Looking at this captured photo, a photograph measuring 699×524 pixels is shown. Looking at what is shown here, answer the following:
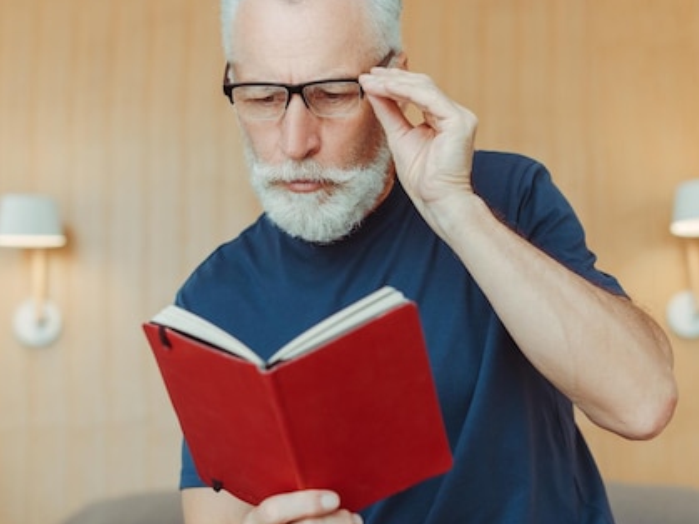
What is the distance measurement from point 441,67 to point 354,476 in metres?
2.24

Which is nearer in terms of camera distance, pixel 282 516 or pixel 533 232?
pixel 282 516

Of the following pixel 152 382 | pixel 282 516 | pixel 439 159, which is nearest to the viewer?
pixel 282 516

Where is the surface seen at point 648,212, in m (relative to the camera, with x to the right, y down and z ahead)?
(0.77, -0.13, 3.06)

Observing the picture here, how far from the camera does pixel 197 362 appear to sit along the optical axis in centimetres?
98

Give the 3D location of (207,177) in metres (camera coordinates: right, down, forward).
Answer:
(-0.36, -0.21, 3.01)

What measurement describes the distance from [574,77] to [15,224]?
1461mm

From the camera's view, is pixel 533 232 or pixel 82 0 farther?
pixel 82 0

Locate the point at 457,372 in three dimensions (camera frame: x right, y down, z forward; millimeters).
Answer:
(116, 119, 1277)

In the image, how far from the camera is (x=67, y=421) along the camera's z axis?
9.60 ft

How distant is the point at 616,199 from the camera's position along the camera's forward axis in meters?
3.06

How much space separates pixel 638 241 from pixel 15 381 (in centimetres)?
159

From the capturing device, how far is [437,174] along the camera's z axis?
119 cm

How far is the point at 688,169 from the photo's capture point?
3.08m

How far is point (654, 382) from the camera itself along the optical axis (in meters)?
1.12

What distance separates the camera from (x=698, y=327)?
300cm

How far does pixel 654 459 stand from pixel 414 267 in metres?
1.82

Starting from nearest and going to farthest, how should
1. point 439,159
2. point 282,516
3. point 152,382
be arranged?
point 282,516 < point 439,159 < point 152,382

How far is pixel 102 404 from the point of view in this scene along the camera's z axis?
9.62ft

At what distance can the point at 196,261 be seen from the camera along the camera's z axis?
9.74 feet

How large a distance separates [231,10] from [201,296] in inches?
13.3

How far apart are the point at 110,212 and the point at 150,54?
16.6 inches

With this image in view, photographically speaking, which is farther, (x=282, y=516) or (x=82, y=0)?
(x=82, y=0)
